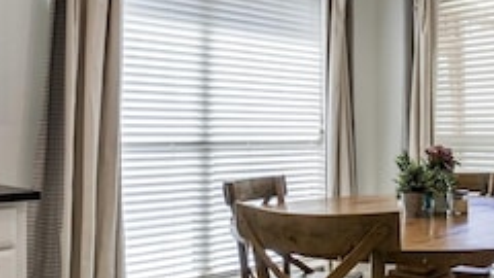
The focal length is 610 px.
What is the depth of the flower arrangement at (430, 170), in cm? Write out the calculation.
Endpoints: (395, 164), (458, 164)
Real span ≈ 26.7 cm
Apparent span = 458 − 395 = 63 px
Depth = focal length × real span ÷ apparent span = 610 × 26.7 ÷ 63 = 258.5 cm
